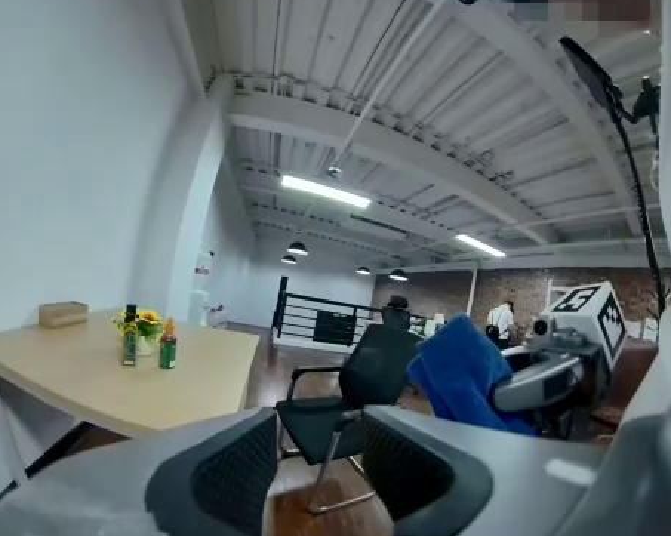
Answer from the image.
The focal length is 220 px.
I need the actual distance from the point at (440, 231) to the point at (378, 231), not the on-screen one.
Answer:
around 4.2 feet
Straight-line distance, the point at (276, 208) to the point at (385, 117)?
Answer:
around 10.9 feet
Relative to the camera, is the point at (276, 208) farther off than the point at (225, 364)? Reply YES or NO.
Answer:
YES
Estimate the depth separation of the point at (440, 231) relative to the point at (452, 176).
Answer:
around 6.9 feet
